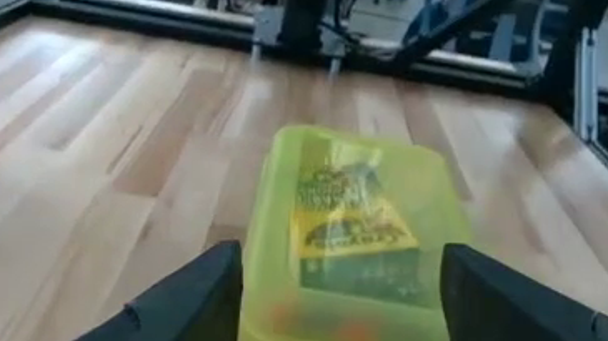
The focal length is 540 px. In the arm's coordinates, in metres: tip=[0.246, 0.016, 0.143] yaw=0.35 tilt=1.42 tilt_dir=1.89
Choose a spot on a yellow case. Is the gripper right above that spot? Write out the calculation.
Yellow case: at (358, 213)
Going straight down, the gripper lands: below the picture
Offset right in the picture ≈ 0.040 m
Offset up in the picture ≈ 0.186 m
Picture right, in the arm's axes = (cos(yaw), sin(yaw)) = (cos(0.35), sin(0.35)) = (0.939, 0.343)
Picture up, in the arm's axes = (-sin(yaw), cos(yaw)) = (-0.343, 0.939)
Move = offset right × picture right + offset up × picture up = 0.040 × (0.939, 0.343) + 0.186 × (-0.343, 0.939) = (-0.026, 0.188) m
Target = tip + move = (0.246, 0.016) + (-0.026, 0.188) = (0.220, 0.204) m
Length of the move = √((-0.026)² + 0.188²) = 0.190 m
Lined up (within 0.02 m)? 0.190 ≥ 0.02, so no
